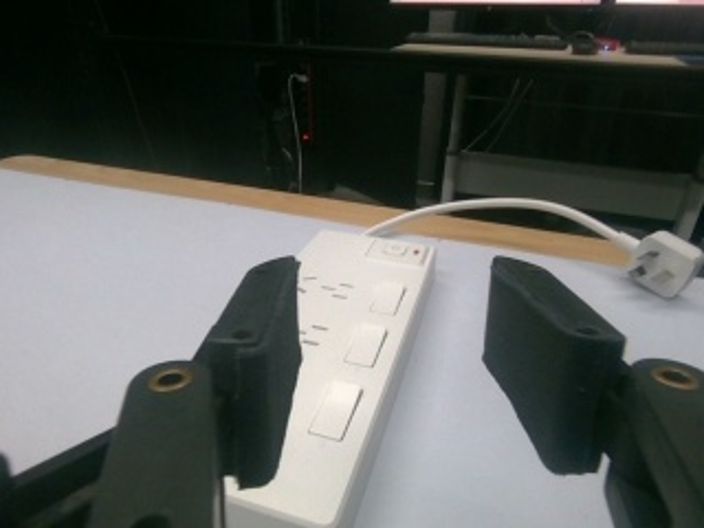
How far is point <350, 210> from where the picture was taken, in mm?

485

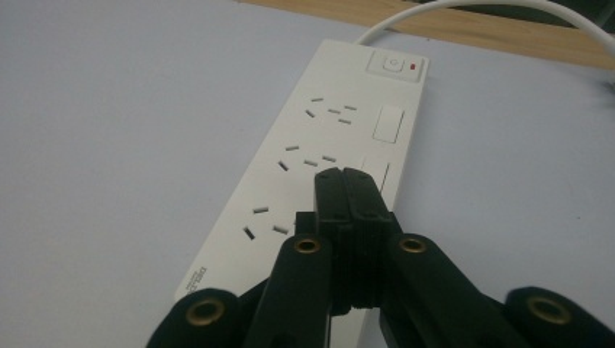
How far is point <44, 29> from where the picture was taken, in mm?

322

